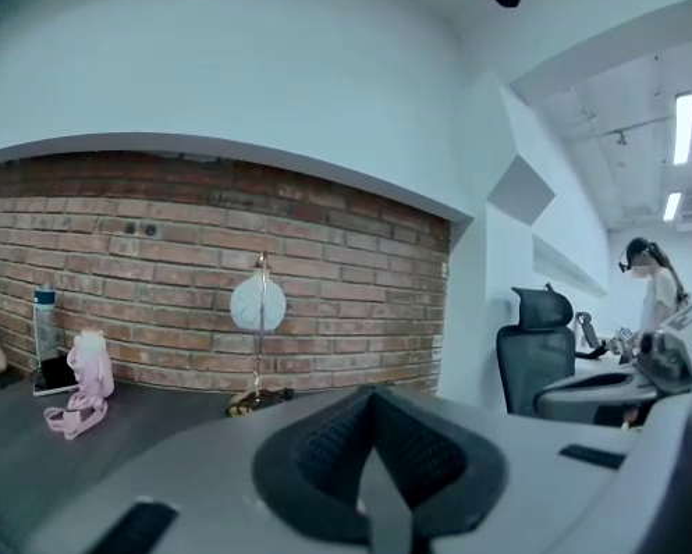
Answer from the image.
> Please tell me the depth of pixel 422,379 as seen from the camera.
76.8 cm.
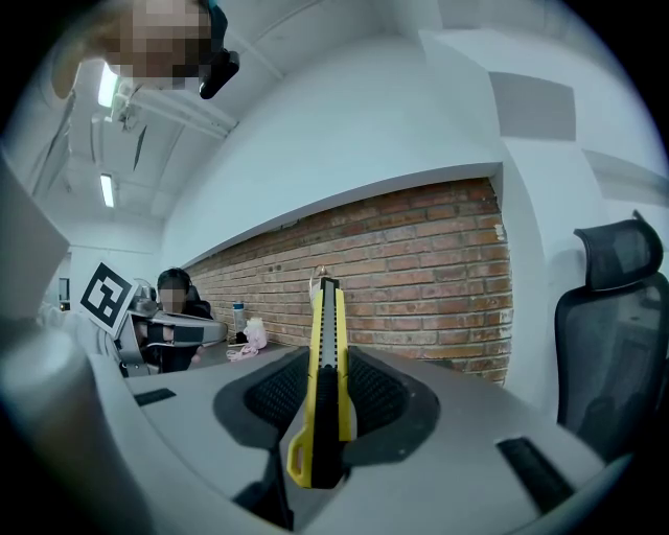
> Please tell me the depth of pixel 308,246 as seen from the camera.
78.7 cm.
